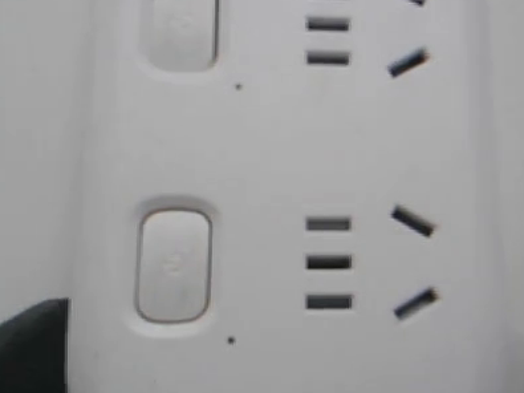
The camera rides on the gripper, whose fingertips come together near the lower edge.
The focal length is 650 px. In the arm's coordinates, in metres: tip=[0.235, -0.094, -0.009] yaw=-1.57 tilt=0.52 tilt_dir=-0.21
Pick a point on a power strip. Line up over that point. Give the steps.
Power strip: pixel (287, 315)
Going straight down, the gripper lands at: (330, 379)
Gap right in the picture ≈ -0.010 m
Gap up in the picture ≈ 0.012 m
Picture right, in the arm's axes = (cos(yaw), sin(yaw)) = (cos(-1.57), sin(-1.57)) = (0.001, -1.000)
Picture up, in the arm's axes = (-sin(yaw), cos(yaw)) = (1.000, 0.001)
Move = gap right · picture right + gap up · picture up = -0.010 · (0.001, -1.000) + 0.012 · (1.000, 0.001) = (0.012, 0.010) m
Target = tip + move = (0.235, -0.094) + (0.012, 0.010) = (0.247, -0.084) m
Length of the move = √(0.012² + 0.010²) = 0.016 m
Lined up to begin with (within 0.02 m)? 0.016 < 0.02, so yes
